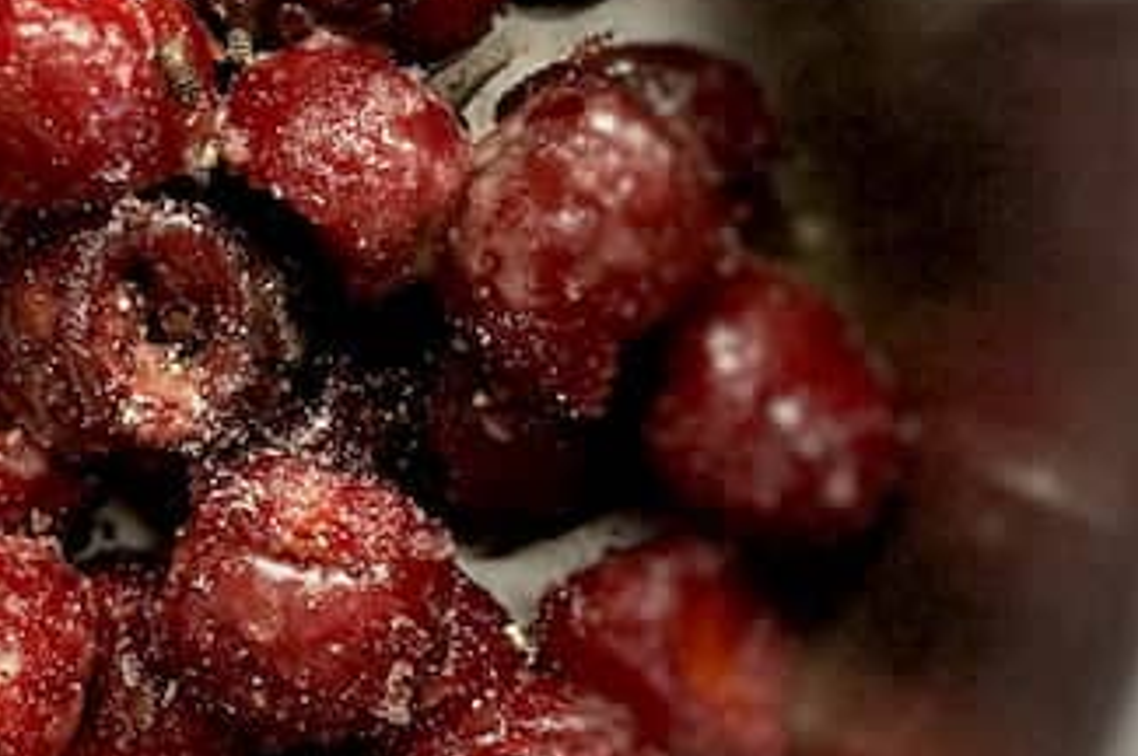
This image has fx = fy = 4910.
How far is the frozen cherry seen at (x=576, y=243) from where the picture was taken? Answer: About 39.6 centimetres from the camera.
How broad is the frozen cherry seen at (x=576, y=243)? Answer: It's about 2.0 centimetres across.
